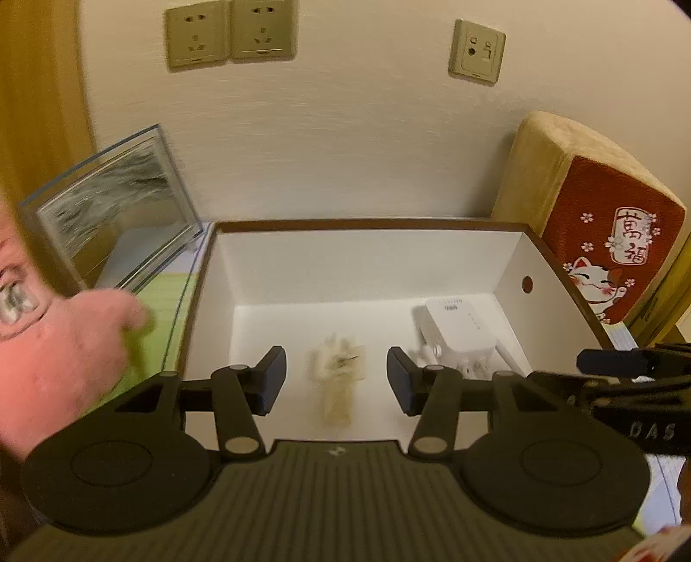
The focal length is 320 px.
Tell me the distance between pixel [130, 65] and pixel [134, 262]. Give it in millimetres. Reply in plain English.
Going straight from pixel [130, 65] to pixel [134, 262] covers 266 millimetres.
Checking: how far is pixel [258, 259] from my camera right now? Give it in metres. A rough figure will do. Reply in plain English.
The camera sees pixel [258, 259] at a depth of 0.32 metres.
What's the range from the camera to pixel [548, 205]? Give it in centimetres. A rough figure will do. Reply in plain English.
The distance between the lens and pixel [548, 205] is 30 centimetres.
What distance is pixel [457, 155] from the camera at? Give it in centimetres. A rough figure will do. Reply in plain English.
Looking through the camera, pixel [457, 155] is about 46 centimetres away.
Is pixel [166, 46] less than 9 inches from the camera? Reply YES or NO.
NO
